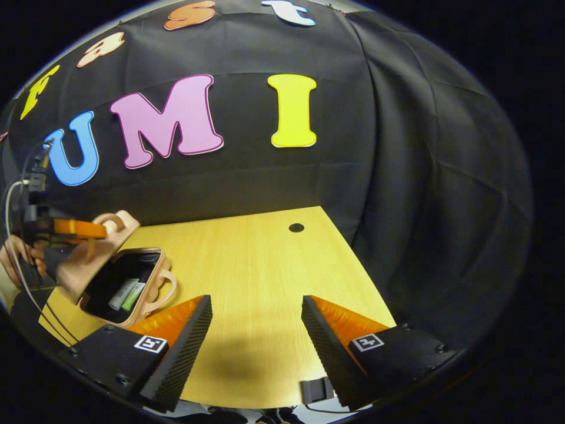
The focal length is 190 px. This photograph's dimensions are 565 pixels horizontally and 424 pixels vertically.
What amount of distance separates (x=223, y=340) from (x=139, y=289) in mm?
308

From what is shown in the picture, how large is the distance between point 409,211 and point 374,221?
0.196m

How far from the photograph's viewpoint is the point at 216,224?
0.717m

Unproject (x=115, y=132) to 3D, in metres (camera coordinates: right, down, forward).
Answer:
(-0.512, -0.305, 0.363)

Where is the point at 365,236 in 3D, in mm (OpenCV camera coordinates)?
(413, 131, 858)

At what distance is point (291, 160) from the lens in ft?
2.068

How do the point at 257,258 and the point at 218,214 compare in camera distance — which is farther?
the point at 218,214

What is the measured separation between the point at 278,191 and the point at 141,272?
1.927 ft

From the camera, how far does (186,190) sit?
596 millimetres

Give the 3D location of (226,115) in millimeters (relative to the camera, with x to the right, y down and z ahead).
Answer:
(-152, -331, 473)

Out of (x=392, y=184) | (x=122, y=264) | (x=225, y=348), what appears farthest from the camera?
(x=392, y=184)

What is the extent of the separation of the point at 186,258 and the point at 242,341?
1.202 ft

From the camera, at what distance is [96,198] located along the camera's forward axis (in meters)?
0.464

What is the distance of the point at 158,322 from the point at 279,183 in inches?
24.99

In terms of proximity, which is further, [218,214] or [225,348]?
[218,214]

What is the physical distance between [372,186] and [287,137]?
449mm

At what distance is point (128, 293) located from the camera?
1.153 ft

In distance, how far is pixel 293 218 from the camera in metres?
0.733

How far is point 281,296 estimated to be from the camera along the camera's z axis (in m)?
0.419

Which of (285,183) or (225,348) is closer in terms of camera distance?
(225,348)

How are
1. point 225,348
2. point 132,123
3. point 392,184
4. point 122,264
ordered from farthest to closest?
point 392,184
point 122,264
point 132,123
point 225,348

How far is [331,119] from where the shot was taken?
564 mm

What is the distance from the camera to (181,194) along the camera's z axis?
1.975 ft
